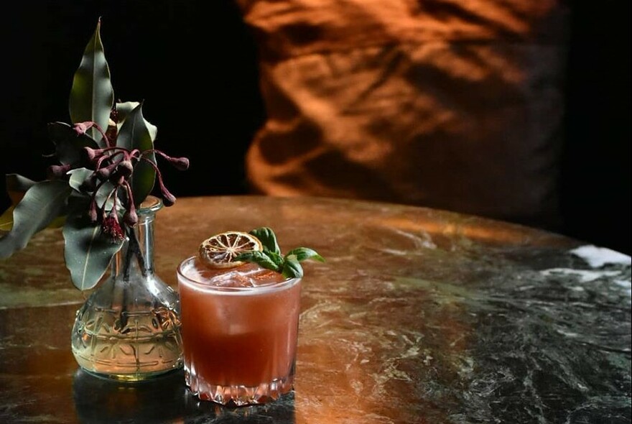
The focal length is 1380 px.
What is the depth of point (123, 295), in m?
0.97
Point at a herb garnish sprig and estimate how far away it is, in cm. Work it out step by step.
Location: (276, 256)
Endpoints: (240, 254), (323, 261)
Size in pixels = sqrt((323 - 240)^2 + (261 - 254)^2) = 83 px
Real size: about 5.6 cm
Distance from the camera = focal length * real size / size in pixels = 1380 * 5.6 / 83 = 93.1 cm
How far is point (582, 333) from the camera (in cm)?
115.4
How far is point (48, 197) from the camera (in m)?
0.92
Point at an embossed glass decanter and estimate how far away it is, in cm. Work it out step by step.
Location: (131, 314)
Endpoints: (119, 379), (151, 196)
Size in pixels = sqrt((151 - 119)^2 + (379 - 196)^2) = 186 px
Real size: about 13.1 cm
Distance from the camera = focal length * real size / size in pixels = 1380 * 13.1 / 186 = 97.2 cm
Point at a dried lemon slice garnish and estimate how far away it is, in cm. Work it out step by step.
Location: (228, 249)
Endpoints: (199, 255), (259, 241)
Size in pixels = sqrt((259 - 199)^2 + (255 - 241)^2) = 62 px
Real size: about 4.2 cm
Distance from the camera = focal length * real size / size in pixels = 1380 * 4.2 / 62 = 93.5 cm
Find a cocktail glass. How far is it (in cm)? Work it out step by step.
Location: (238, 331)
Endpoints: (225, 269), (253, 403)
Size in pixels = sqrt((253 - 225)^2 + (403 - 269)^2) = 137 px
Real size: about 9.2 cm
Distance from the camera = focal length * real size / size in pixels = 1380 * 9.2 / 137 = 92.7 cm
